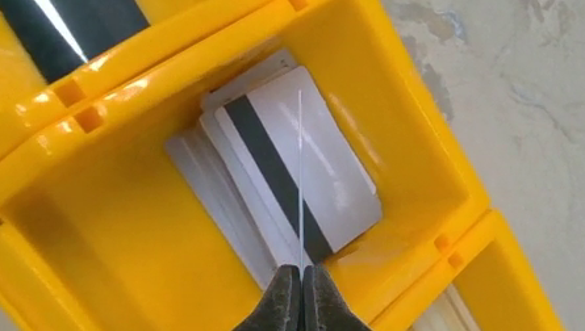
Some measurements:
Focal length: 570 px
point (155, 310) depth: 9.8 in
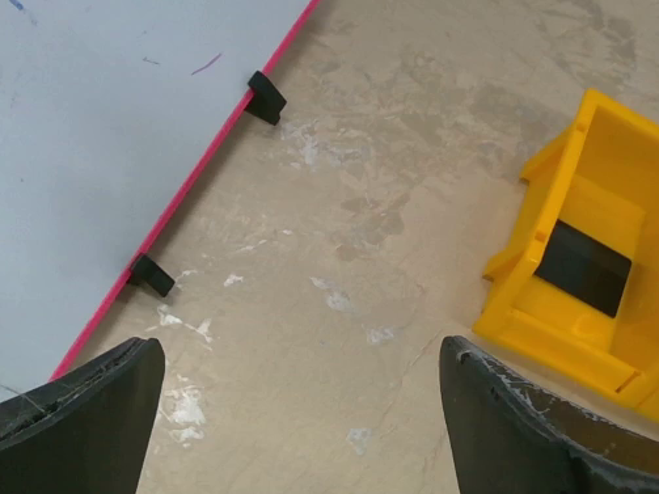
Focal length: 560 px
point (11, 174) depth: 11.3 in
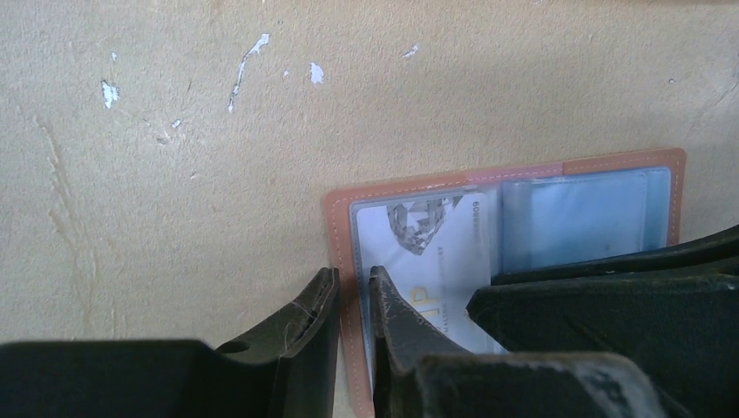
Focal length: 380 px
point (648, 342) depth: 4.2 in
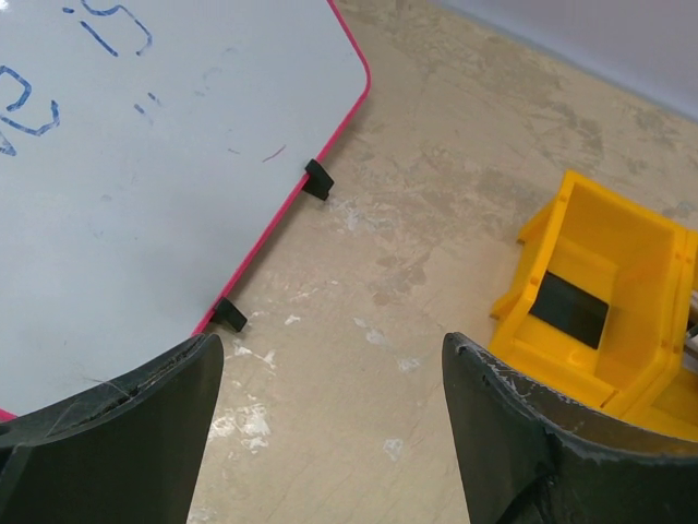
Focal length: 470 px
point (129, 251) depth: 12.6 in
